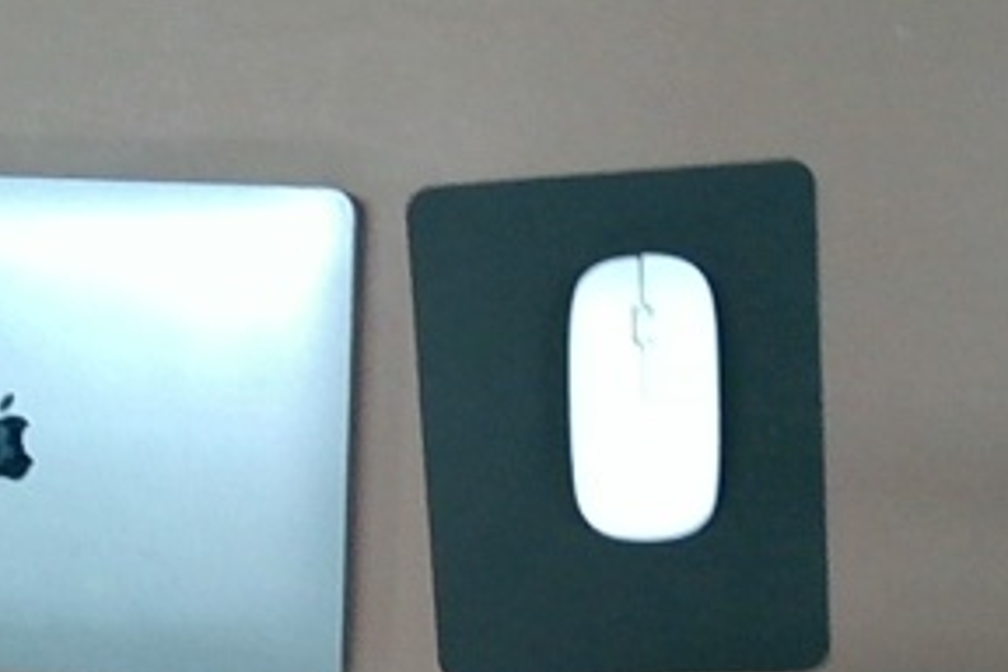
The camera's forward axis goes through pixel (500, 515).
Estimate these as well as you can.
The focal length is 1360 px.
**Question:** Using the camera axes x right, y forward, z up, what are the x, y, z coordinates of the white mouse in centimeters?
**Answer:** [5.5, 53.0, 7.7]

